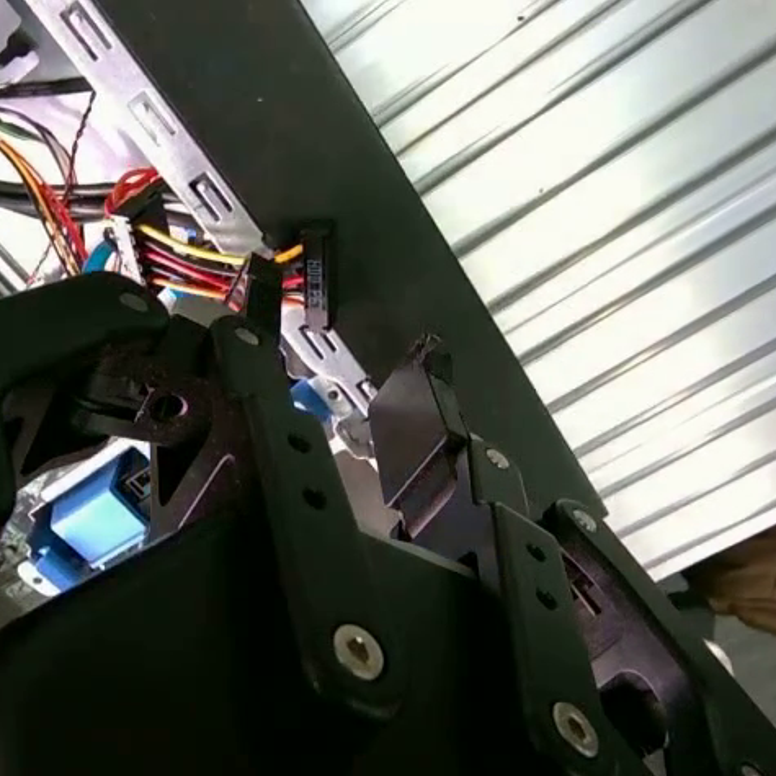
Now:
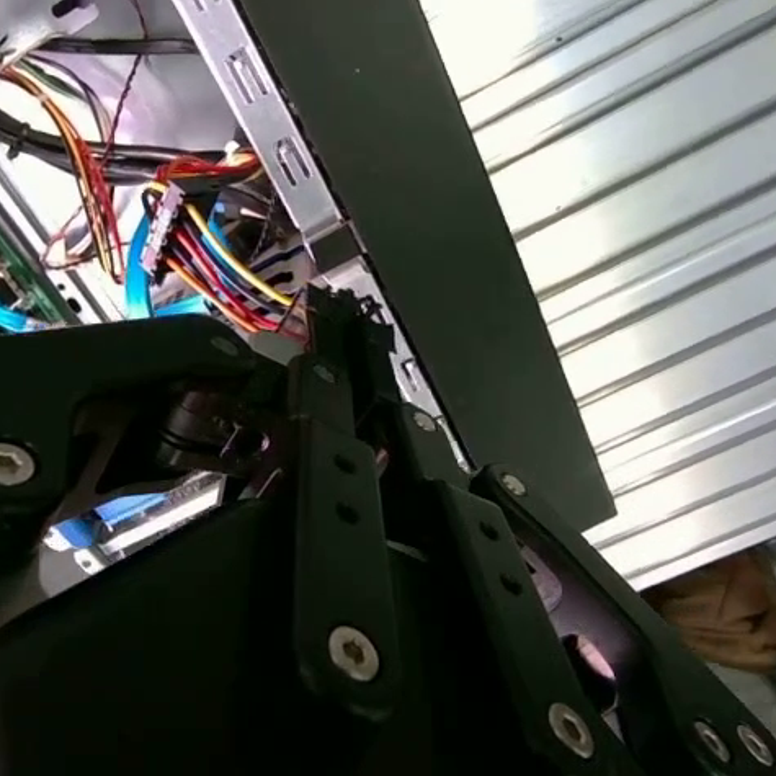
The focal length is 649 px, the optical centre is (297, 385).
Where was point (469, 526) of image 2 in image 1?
on the gripper
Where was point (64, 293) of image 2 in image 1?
hidden
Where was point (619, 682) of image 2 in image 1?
on the gripper
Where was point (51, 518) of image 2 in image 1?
on the gripper
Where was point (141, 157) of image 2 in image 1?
[99, 195]
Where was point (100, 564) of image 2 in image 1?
hidden
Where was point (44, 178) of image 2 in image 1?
[19, 222]
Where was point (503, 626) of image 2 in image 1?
on the gripper
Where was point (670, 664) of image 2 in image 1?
on the gripper
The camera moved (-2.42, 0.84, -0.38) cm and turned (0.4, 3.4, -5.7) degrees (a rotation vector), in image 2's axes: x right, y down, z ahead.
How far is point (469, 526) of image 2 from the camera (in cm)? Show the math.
Same point in image 1: it moves with the camera, so can't triangulate
Depth ≈ 9.3 cm
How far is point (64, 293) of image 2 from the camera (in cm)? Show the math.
Same point in image 1: hidden, so can't triangulate
Depth ≈ 33.8 cm
